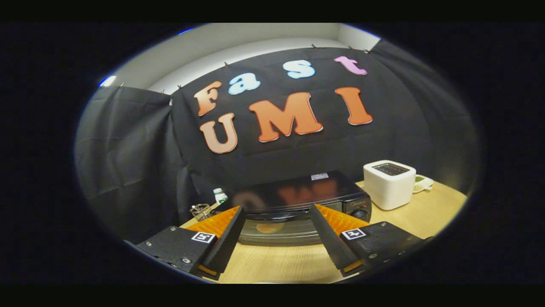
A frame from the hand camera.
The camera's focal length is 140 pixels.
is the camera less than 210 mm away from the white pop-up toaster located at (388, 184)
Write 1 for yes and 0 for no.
0

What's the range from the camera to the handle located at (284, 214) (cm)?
around 25.6 cm

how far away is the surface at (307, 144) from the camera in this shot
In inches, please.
around 26.6 in

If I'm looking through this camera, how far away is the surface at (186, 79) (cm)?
around 76.4 cm

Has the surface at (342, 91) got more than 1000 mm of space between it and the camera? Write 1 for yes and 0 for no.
0

